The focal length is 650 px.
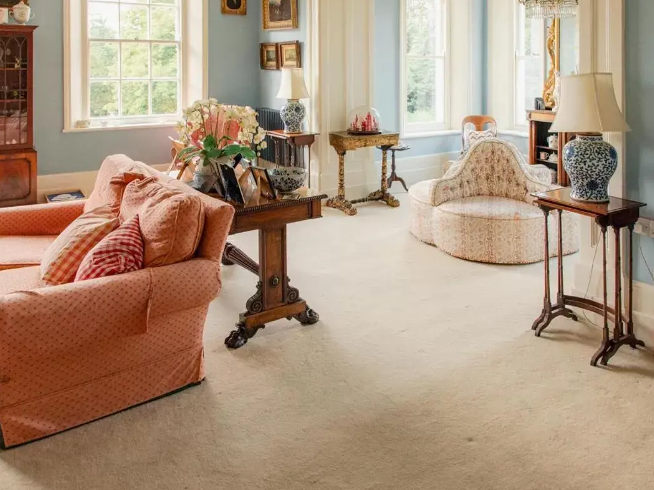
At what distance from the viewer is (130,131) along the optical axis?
7.52 meters

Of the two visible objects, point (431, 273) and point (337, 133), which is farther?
point (337, 133)

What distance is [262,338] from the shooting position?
3692mm

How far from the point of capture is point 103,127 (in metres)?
7.38

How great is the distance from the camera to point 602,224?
10.4 ft

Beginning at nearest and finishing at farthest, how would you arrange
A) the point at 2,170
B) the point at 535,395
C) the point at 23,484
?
the point at 23,484
the point at 535,395
the point at 2,170

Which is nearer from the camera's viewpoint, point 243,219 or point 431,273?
point 243,219

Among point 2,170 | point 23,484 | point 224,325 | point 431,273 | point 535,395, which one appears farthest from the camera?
point 2,170

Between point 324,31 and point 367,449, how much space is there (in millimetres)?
5335

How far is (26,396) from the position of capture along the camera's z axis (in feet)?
8.55

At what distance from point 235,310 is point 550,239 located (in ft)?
8.50

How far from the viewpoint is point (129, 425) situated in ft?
9.12

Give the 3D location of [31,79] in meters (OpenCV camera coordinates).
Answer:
(-2.94, -1.65, 6.55)

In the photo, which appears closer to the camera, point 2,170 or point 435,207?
point 435,207

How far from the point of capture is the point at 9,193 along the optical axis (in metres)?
6.61

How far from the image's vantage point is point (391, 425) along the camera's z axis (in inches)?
108

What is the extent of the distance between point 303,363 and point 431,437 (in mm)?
925

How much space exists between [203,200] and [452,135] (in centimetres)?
619

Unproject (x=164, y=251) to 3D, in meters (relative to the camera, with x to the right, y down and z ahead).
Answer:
(-0.70, 0.03, 2.82)

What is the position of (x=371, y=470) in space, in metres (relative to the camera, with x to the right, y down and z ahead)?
(0.17, 0.84, 2.43)

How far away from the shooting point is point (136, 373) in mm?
2886

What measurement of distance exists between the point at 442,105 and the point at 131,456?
7105mm

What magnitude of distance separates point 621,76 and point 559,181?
12.7ft
